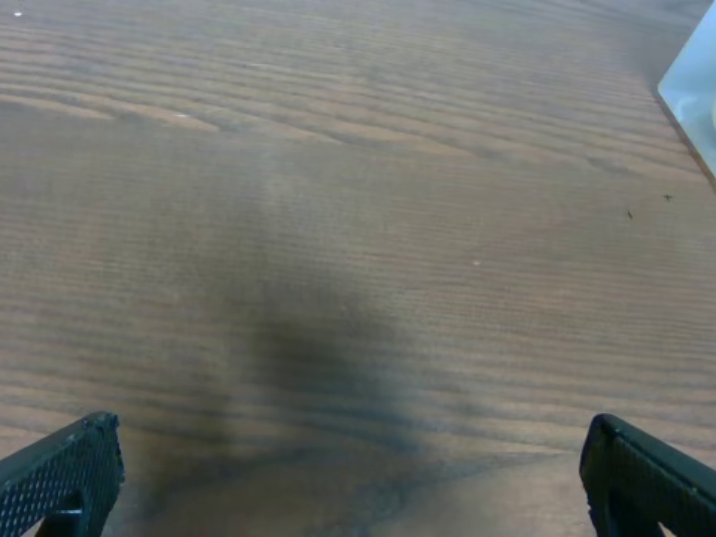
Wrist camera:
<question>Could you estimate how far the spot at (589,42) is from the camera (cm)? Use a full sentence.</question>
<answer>The camera is separated from the spot at (589,42) by 42.0 centimeters.</answer>
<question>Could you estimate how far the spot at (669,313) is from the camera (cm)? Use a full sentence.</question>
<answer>The camera is separated from the spot at (669,313) by 26.8 centimeters.</answer>
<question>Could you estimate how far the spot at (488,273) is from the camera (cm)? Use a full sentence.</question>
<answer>The camera is separated from the spot at (488,273) by 26.1 centimeters.</answer>
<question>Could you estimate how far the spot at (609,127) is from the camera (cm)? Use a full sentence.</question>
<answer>The camera is separated from the spot at (609,127) by 35.4 centimeters.</answer>
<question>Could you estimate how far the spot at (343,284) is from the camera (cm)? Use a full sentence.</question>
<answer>The camera is separated from the spot at (343,284) by 24.2 centimeters.</answer>
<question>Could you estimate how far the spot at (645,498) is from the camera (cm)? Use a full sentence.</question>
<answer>The camera is separated from the spot at (645,498) by 7.4 centimeters.</answer>
